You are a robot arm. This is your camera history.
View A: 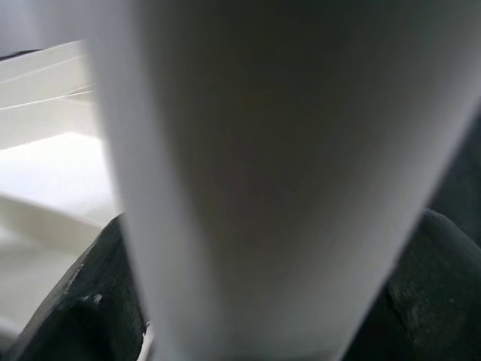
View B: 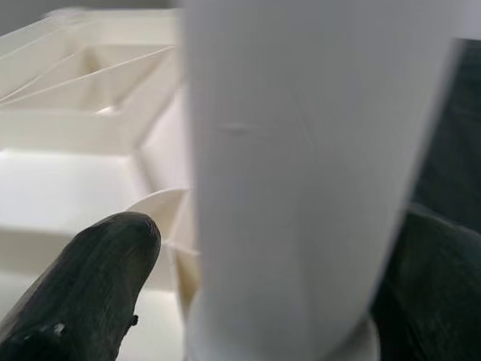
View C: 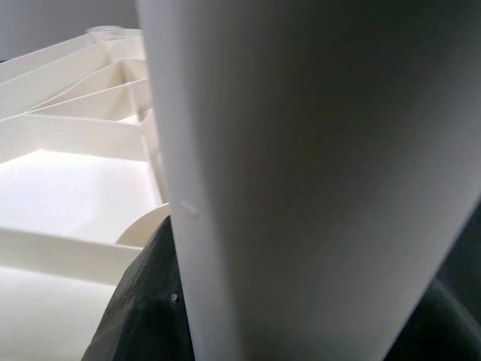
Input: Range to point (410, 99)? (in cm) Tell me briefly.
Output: Close to 4.5 centimetres.
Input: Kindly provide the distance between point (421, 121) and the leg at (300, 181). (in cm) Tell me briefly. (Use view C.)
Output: The distance is about 2.1 centimetres.
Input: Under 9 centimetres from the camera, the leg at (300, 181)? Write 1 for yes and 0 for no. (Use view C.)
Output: 1
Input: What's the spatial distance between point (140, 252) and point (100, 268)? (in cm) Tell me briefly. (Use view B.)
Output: roughly 1.2 centimetres
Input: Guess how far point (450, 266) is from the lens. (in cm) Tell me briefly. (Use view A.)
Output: The camera is 6.2 centimetres from point (450, 266).
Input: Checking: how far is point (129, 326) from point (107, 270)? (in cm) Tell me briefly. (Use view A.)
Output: My estimate is 1.4 centimetres.
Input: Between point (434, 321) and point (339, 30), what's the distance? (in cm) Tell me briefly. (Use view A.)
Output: Roughly 6.3 centimetres.
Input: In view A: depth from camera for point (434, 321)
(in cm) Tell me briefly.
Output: Roughly 6.5 centimetres.
